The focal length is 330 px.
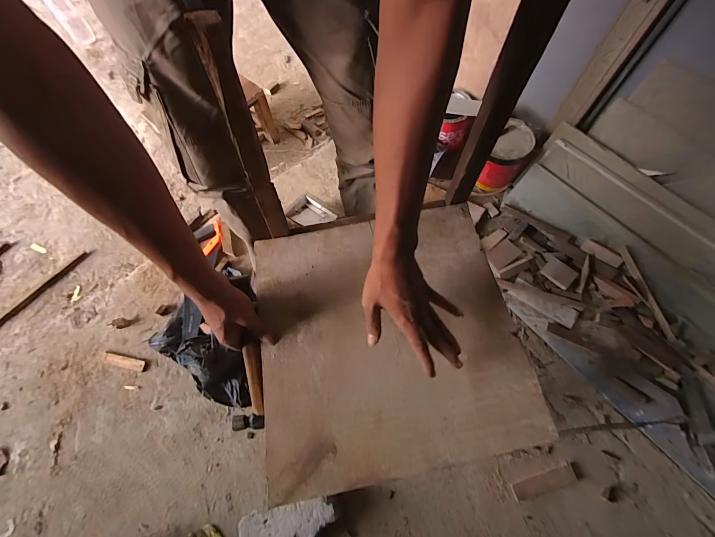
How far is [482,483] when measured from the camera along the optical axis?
773 mm

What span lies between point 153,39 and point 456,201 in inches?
19.02

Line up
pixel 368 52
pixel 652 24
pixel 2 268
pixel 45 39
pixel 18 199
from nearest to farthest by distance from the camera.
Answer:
pixel 45 39, pixel 368 52, pixel 652 24, pixel 2 268, pixel 18 199

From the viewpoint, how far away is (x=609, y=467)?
30.52 inches

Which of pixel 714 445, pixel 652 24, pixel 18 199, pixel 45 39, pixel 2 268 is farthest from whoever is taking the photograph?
pixel 18 199

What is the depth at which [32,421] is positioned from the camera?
85.6 centimetres

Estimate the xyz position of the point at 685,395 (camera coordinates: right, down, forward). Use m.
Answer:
(0.792, 0.307, 0.804)

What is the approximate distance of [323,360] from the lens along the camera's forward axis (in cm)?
48.2

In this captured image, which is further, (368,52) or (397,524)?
(397,524)

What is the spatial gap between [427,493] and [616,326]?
0.651 m

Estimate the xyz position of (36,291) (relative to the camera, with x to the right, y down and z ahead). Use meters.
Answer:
(-1.015, 0.073, 1.053)

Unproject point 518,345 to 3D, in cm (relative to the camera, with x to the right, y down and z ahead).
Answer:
(23.3, 11.2, 48.4)

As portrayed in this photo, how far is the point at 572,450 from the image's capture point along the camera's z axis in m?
0.789

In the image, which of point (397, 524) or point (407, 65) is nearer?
point (407, 65)

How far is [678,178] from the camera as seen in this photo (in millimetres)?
810

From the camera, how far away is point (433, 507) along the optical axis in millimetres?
757

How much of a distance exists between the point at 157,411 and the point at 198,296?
2.101ft

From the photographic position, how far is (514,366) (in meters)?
0.475

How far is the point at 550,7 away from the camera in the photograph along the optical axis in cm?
29.5

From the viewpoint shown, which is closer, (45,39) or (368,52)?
(45,39)

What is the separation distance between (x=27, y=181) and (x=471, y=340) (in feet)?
5.287

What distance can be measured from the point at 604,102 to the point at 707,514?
986 mm

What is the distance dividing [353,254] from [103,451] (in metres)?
0.832
